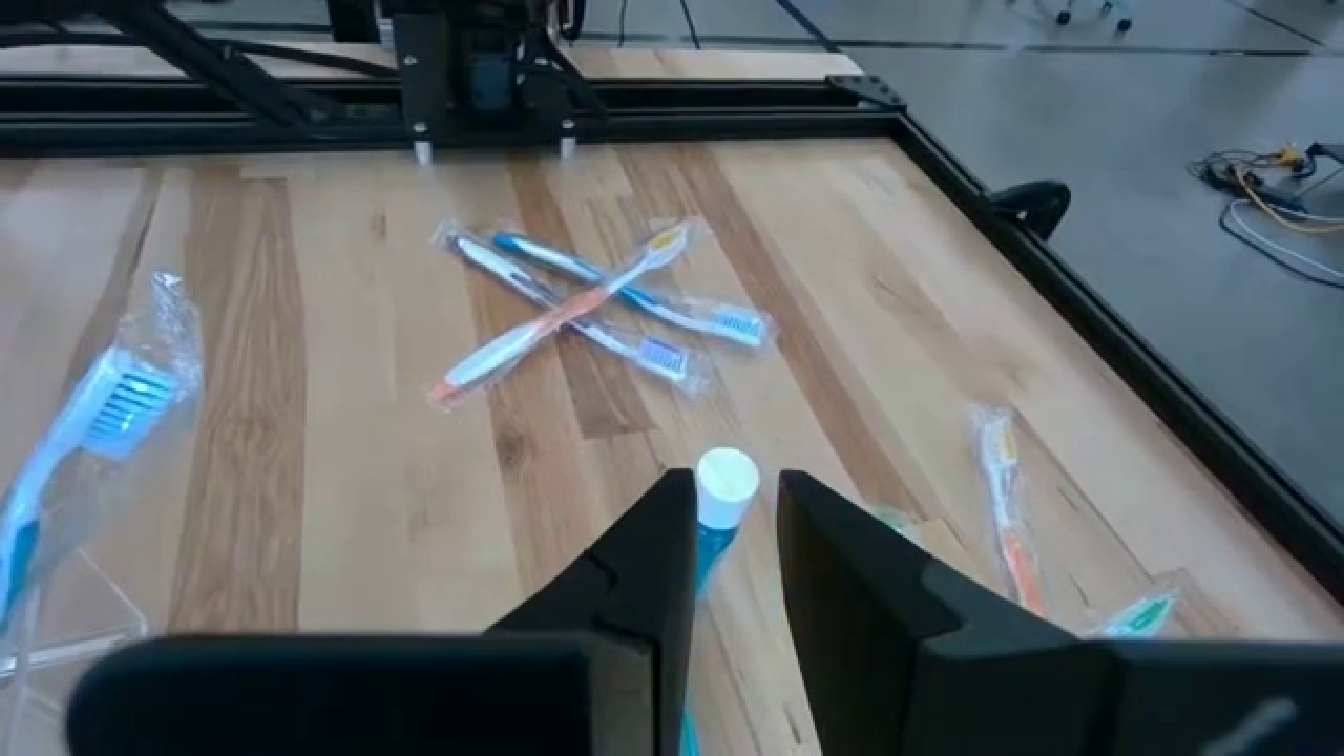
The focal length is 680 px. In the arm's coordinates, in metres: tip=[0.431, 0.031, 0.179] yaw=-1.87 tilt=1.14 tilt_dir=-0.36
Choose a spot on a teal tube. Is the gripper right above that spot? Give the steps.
Teal tube: pixel (712, 534)
Going straight down, the gripper lands: below the picture
Error right in the picture ≈ 0.021 m
Error up in the picture ≈ 0.069 m
Picture right, in the arm's axes = (cos(yaw), sin(yaw)) = (cos(-1.87), sin(-1.87)) = (-0.295, -0.956)
Picture up, in the arm's axes = (-sin(yaw), cos(yaw)) = (0.956, -0.295)
Move = error right × picture right + error up × picture up = 0.021 × (-0.295, -0.956) + 0.069 × (0.956, -0.295) = (0.060, -0.040) m
New position = tip + move = (0.431, 0.031) + (0.060, -0.040) = (0.491, -0.009) m
Length of the move = √(0.060² + (-0.040)²) = 0.072 m
Lined up (within 0.02 m)? 0.072 ≥ 0.02, so no
